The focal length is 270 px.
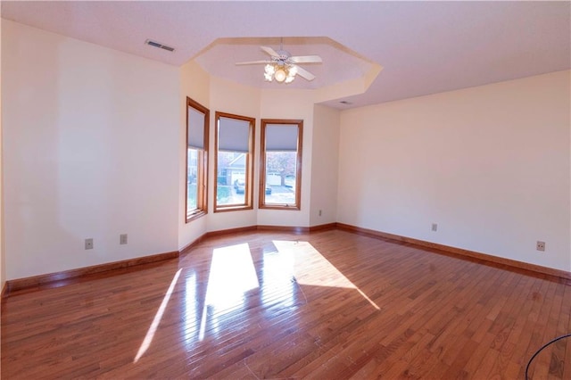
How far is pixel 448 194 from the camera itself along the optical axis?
455cm

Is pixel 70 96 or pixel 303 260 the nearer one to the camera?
pixel 70 96

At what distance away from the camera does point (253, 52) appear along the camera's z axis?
3758 mm

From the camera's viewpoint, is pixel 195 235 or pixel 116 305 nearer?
pixel 116 305

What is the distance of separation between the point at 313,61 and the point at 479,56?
6.26 feet

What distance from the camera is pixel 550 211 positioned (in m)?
3.62

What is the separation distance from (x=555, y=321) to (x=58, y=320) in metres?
4.30

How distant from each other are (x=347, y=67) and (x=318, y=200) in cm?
261

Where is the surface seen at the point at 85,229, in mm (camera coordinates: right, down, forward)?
(-2294, 455, 3141)

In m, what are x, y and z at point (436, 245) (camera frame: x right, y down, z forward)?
(2.58, 0.95, 4.67)

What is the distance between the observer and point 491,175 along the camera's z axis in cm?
409

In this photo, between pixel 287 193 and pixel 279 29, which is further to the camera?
pixel 287 193

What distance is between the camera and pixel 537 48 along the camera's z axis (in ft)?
9.62

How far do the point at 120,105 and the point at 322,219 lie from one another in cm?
415

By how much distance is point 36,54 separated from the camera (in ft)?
9.05

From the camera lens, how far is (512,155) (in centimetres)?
390

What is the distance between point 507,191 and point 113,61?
547 centimetres

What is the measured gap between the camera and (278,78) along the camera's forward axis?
3221 millimetres

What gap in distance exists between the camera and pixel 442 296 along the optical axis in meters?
2.90

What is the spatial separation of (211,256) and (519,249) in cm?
438

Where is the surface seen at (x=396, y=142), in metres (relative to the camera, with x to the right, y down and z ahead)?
(2.10, -0.90, 5.19)

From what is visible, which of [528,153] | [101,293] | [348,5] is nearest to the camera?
[348,5]

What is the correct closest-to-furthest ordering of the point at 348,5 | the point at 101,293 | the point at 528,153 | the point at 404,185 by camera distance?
the point at 348,5 < the point at 101,293 < the point at 528,153 < the point at 404,185
